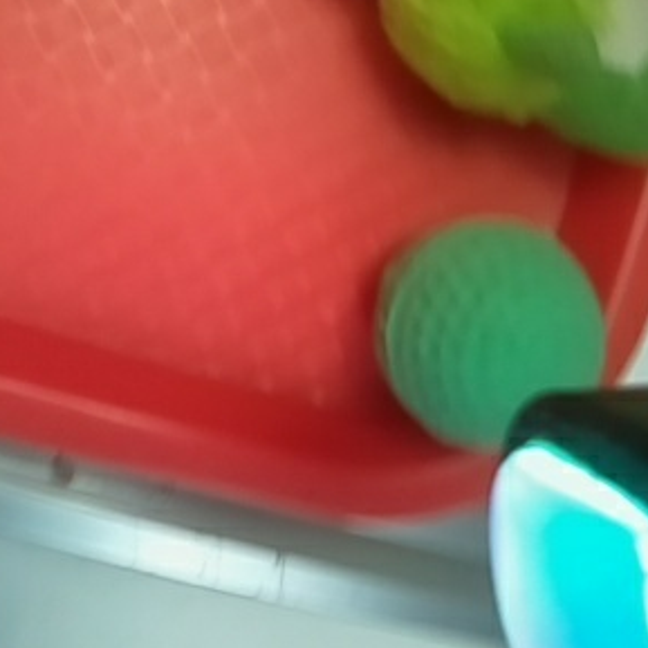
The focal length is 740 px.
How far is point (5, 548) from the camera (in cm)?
14.9
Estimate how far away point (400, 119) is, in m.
0.154
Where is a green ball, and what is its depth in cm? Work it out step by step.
Pixel: (489, 317)
Endpoints: (391, 387), (580, 266)
Apparent size = sqrt((580 - 391)^2 + (387 - 266)^2) = 224 px
True size: about 4.0 cm
Depth = focal length * true size / apparent size = 740 * 4.0 / 224 = 13.2 cm
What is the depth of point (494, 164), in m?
0.159
